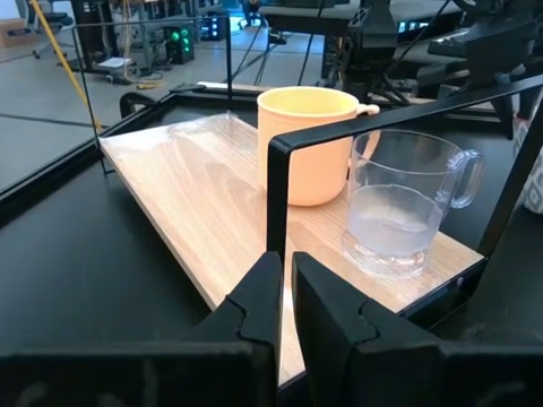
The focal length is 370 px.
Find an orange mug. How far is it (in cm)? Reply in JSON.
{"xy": [321, 169], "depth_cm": 31.5}
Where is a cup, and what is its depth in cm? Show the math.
Pixel: (387, 218)
Edges: (400, 276), (421, 133)
Size in the image = √((421 - 400)² + (276 - 133)²) = 145 px
Real size ≈ 10.7 cm
Depth = focal length · real size / size in the image = 370 · 10.7 / 145 = 27.3 cm
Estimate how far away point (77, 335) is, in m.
0.286
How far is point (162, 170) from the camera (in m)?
0.405
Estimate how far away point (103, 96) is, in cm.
397.8
